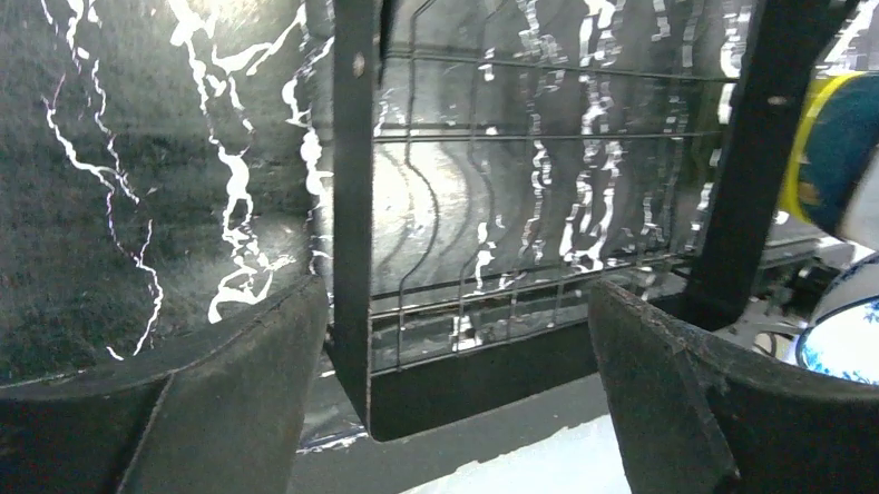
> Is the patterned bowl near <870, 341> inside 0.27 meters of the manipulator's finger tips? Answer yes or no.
yes
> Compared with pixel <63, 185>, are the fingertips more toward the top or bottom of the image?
bottom
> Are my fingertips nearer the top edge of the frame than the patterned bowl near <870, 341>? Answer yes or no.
yes
